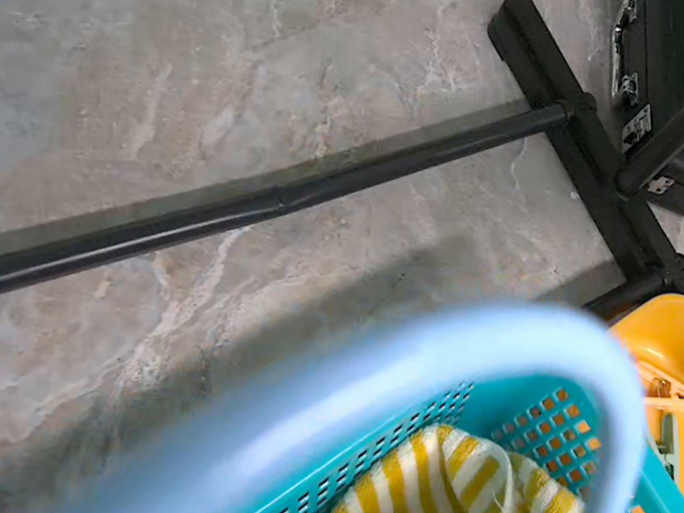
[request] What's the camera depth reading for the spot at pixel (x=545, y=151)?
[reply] 20.9 inches.
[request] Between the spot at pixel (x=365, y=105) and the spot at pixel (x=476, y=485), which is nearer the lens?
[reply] The spot at pixel (x=476, y=485).
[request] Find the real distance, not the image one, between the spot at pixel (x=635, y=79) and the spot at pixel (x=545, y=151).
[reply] 4.4 inches.
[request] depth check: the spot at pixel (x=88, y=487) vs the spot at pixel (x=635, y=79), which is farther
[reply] The spot at pixel (x=635, y=79).
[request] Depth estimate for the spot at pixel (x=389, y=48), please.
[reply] 21.2 inches.
